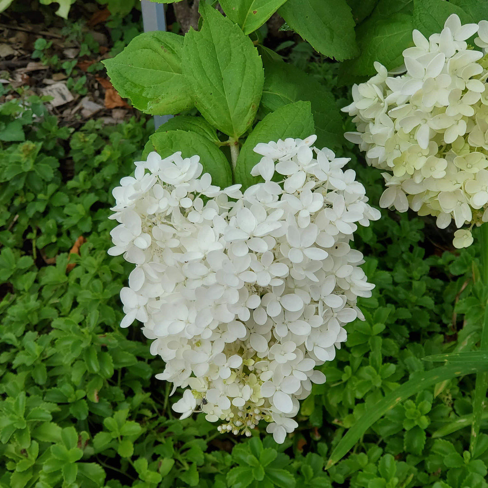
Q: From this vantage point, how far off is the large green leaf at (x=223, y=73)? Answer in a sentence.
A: The camera is 48.5 cm from the large green leaf at (x=223, y=73).
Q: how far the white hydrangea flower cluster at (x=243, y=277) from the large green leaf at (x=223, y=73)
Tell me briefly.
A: Best guess: 15.5 cm.
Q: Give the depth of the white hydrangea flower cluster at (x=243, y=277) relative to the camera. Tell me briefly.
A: Roughly 40.7 cm from the viewpoint.
